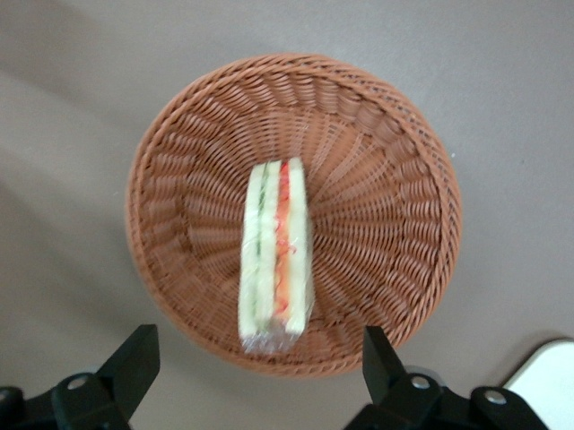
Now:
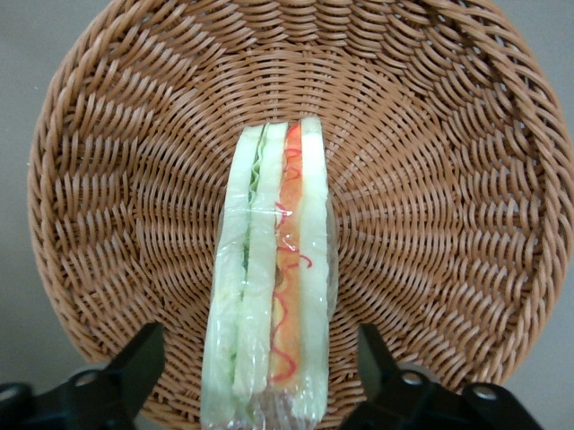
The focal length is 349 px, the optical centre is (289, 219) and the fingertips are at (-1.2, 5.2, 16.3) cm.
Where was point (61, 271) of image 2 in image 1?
[147, 263]
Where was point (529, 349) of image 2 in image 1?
[441, 296]
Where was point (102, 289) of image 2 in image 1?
[171, 273]
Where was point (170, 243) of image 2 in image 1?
[210, 240]
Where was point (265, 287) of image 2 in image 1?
[269, 265]
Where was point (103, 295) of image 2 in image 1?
[172, 276]
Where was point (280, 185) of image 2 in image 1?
[276, 204]
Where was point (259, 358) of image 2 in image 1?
[268, 302]
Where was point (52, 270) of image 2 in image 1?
[142, 262]
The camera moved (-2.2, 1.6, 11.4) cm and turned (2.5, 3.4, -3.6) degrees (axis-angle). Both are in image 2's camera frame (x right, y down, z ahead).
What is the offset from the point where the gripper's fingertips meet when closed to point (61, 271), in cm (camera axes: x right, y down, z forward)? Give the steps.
Same point in image 1: (147, 263)
Lens distortion: small
Corrected for the turn = (147, 263) rotated by (-2.5, -3.4, 3.6) degrees = (118, 270)
Parallax in x = 118 - 61 = 57 px
Pixels from centre = 118 - 289 = -171 px
Depth = (focal length * move right - pixels from centre * move ahead) / parallax = (349 * (-2.2) - (-171) * 11.4) / 57 = (-767.8 - (-1949.4)) / 57 = 1181.6 / 57 = 20.7 cm
Right of the camera ~ -13.7 cm
Down from the camera ~ 3.1 cm
From the fingertips = (right, down, depth) - fingertips = (-13.7, 3.1, 20.7) - (-1.2, 5.2, 16.3) = (-12.5, -2.1, 4.4) cm
Would the fingertips close on that exact spot? no
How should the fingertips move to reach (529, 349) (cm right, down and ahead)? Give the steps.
Same point in image 1: (441, 296)
Lens distortion: small
Corrected for the turn = (441, 296) rotated by (-2.5, -3.4, 3.6) degrees = (413, 319)
Parallax in x = 413 - 529 = -116 px
Pixels from centre = 413 - 289 = 124 px
Depth = (focal length * move right - pixels from centre * move ahead) / parallax = (349 * (-2.2) - 124 * 11.4) / (-116) = (-767.8 - 1413.6) / (-116) = -2181.4 / (-116) = 18.8 cm
Right of the camera ~ 13.1 cm
Down from the camera ~ 7.1 cm
From the fingertips = (right, down, depth) - fingertips = (13.1, 7.1, 18.8) - (-1.2, 5.2, 16.3) = (14.3, 1.9, 2.5) cm
Would the fingertips close on that exact spot? no
